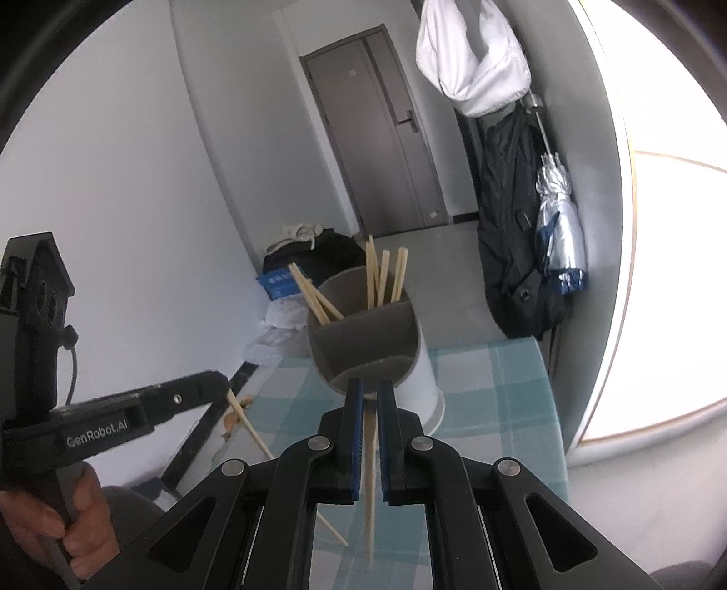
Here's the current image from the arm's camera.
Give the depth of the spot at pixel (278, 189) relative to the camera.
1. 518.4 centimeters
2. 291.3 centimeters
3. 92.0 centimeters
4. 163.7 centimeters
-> 4
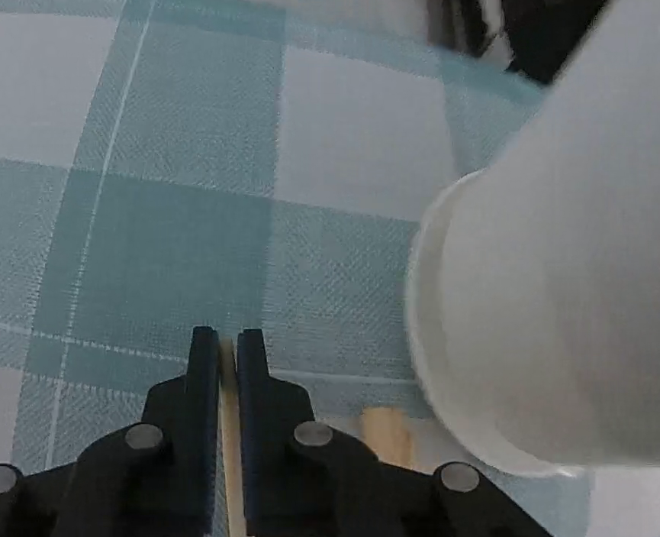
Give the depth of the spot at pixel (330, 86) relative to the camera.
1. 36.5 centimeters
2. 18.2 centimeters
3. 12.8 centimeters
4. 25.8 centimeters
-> 2
